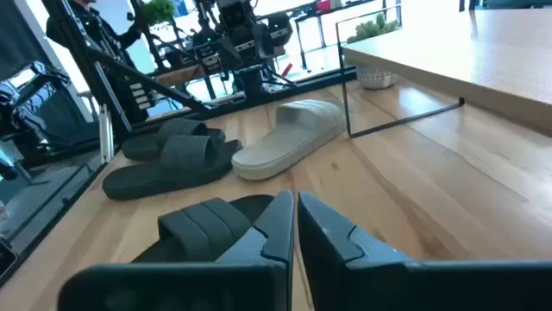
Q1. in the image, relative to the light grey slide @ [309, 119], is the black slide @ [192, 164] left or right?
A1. left

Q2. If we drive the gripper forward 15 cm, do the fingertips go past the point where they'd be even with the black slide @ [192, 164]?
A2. no

